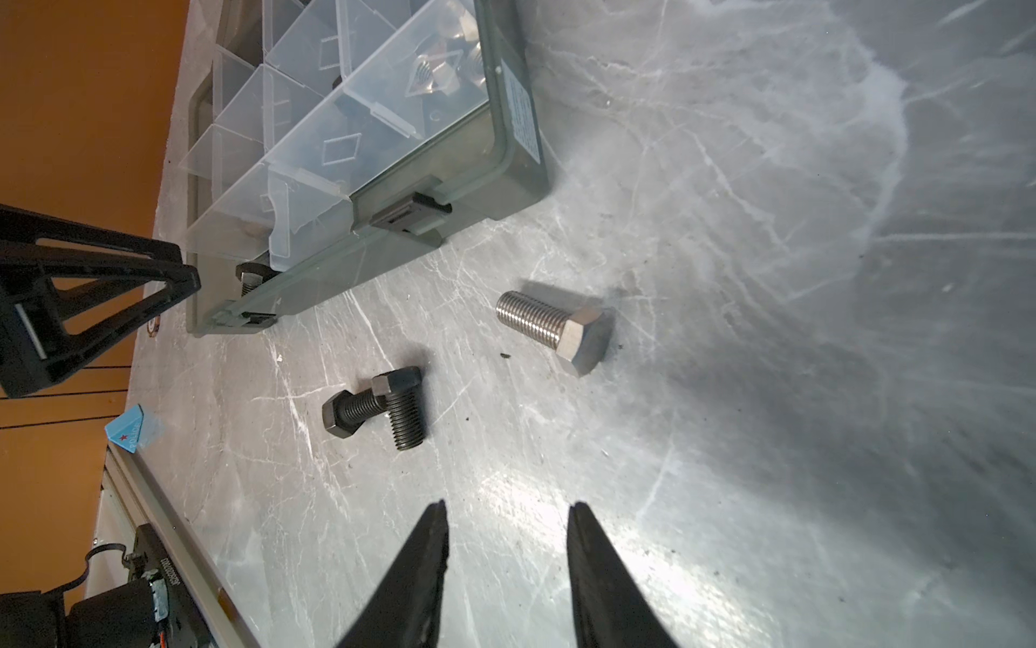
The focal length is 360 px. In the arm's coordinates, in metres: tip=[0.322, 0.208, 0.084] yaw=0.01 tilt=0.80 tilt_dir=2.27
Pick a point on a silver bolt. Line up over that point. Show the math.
Silver bolt: at (577, 333)
Going straight down, the gripper lands at: (594, 459)
Gap right in the picture: about 0.004 m
Gap up in the picture: about 0.048 m
Picture right, in the arm's axes = (cos(yaw), sin(yaw)) = (cos(0.01), sin(0.01)) = (1.000, 0.010)
Picture up, in the arm's axes = (-sin(yaw), cos(yaw)) = (-0.010, 1.000)
Move = gap right * picture right + gap up * picture up = 0.004 * (1.000, 0.010) + 0.048 * (-0.010, 1.000) = (0.004, 0.048) m
Goal = tip + move = (0.322, 0.208) + (0.004, 0.048) = (0.326, 0.256) m
Distance to move = sqrt(0.004^2 + 0.048^2) = 0.048 m
Lined up before the move (within 0.02 m)? 0.048 >= 0.02, so no
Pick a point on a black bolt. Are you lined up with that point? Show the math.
Black bolt: at (394, 385)
Going straight down, the gripper lands at: (594, 459)
Gap right in the picture: about -0.099 m
Gap up in the picture: about 0.027 m
Picture right, in the arm's axes = (cos(yaw), sin(yaw)) = (cos(0.01), sin(0.01)) = (1.000, 0.010)
Picture up, in the arm's axes = (-sin(yaw), cos(yaw)) = (-0.010, 1.000)
Move = gap right * picture right + gap up * picture up = -0.099 * (1.000, 0.010) + 0.027 * (-0.010, 1.000) = (-0.099, 0.026) m
Goal = tip + move = (0.322, 0.208) + (-0.099, 0.026) = (0.223, 0.234) m
Distance to move = sqrt((-0.099)^2 + 0.026^2) = 0.102 m
Lined up (within 0.02 m)? 0.102 >= 0.02, so no
